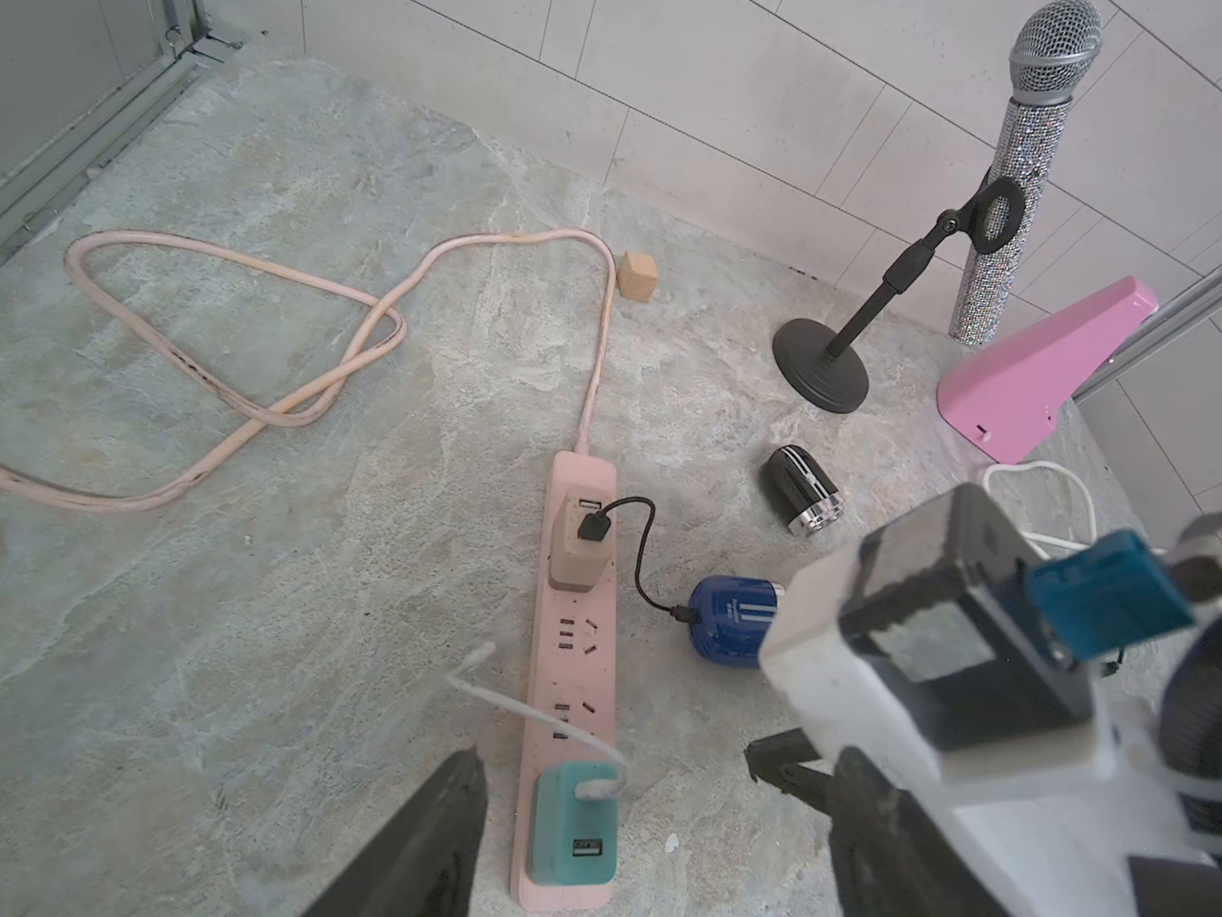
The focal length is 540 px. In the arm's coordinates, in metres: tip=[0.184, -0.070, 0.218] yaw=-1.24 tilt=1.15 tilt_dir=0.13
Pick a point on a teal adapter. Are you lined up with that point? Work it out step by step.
Teal adapter: at (573, 828)
Going straight down, the gripper lands at: (475, 841)
Offset right in the image ≈ 0.033 m
Offset up in the image ≈ 0.003 m
Image right, in the arm's axes = (cos(yaw), sin(yaw)) = (cos(-1.24), sin(-1.24)) = (0.325, -0.946)
Image up, in the arm's axes = (-sin(yaw), cos(yaw)) = (0.946, 0.325)
Move = offset right × image right + offset up × image up = 0.033 × (0.325, -0.946) + 0.003 × (0.946, 0.325) = (0.014, -0.030) m
Goal = tip + move = (0.184, -0.070) + (0.014, -0.030) = (0.198, -0.100) m
Distance to move = √(0.014² + (-0.030)²) = 0.033 m
Lined up (within 0.02 m)? 0.033 ≥ 0.02, so no
